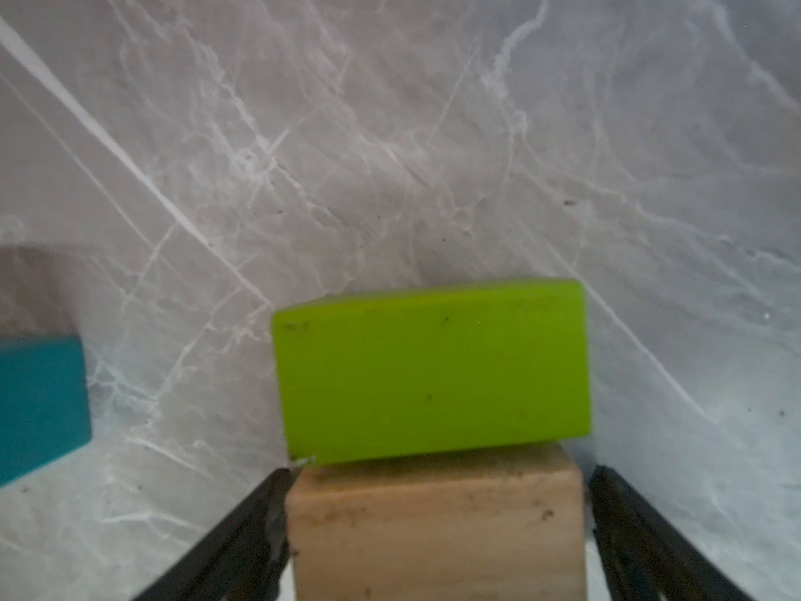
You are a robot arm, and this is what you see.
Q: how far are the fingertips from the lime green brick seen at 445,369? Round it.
Roughly 5 centimetres.

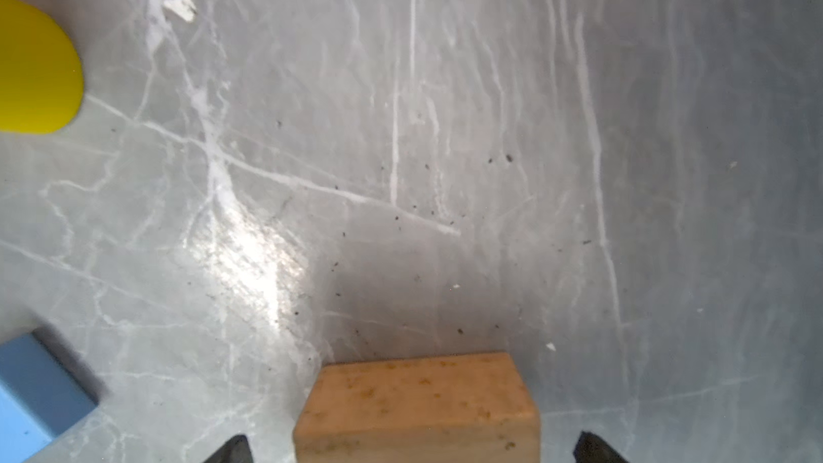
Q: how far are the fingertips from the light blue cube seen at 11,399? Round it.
Roughly 11 centimetres.

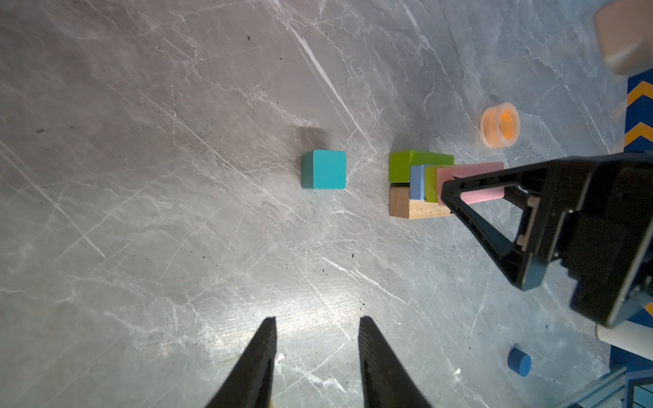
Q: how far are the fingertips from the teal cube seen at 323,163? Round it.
Roughly 12 centimetres.

